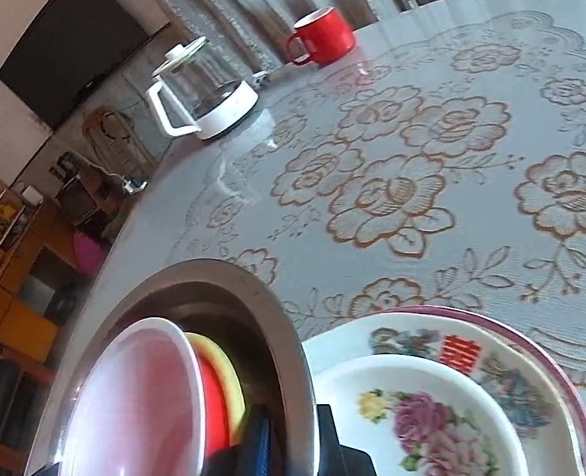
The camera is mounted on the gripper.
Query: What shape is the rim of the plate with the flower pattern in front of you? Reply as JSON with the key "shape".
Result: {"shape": "round"}
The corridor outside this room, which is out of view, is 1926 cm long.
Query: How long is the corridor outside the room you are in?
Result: The corridor is 1926 cm long.
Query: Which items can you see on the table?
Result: Plates, bowls, a mug, a glass pot, a tablecloth
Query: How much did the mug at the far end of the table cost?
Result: Can't tell from the photo
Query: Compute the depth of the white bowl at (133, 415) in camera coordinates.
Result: About 15.8 cm
